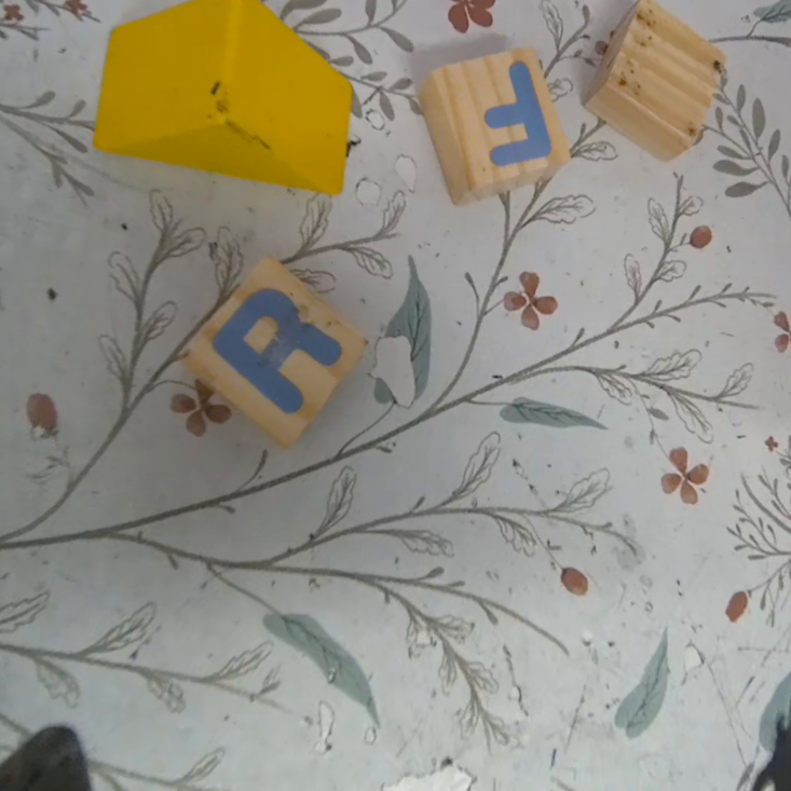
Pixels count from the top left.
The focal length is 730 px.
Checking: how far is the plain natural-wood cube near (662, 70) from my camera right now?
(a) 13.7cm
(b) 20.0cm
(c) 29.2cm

b

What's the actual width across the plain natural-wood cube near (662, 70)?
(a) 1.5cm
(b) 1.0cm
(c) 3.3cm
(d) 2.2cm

c

